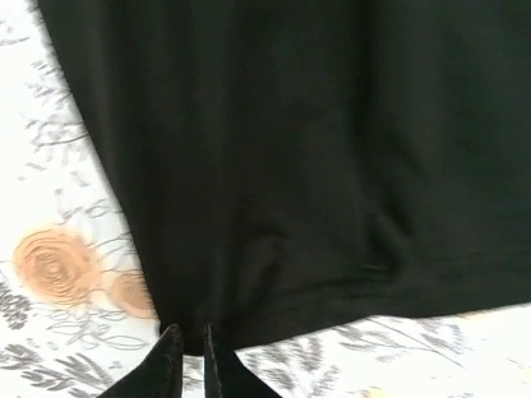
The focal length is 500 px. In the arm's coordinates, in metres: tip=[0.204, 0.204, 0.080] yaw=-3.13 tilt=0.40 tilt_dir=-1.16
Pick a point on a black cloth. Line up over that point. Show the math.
Black cloth: at (337, 139)
Going straight down, the gripper lands at: (217, 250)
Offset right in the picture ≈ 0.041 m
Offset up in the picture ≈ 0.043 m
Picture right, in the arm's axes = (cos(yaw), sin(yaw)) = (cos(-3.13), sin(-3.13)) = (-1.000, -0.012)
Picture up, in the arm's axes = (-sin(yaw), cos(yaw)) = (0.012, -1.000)
Move = offset right × picture right + offset up × picture up = 0.041 × (-1.000, -0.012) + 0.043 × (0.012, -1.000) = (-0.040, -0.043) m
Target = tip + move = (0.204, 0.204) + (-0.040, -0.043) = (0.164, 0.161) m
Distance to move = √((-0.040)² + (-0.043)²) = 0.059 m
Lined up before the move (within 0.02 m)? 0.059 ≥ 0.02, so no
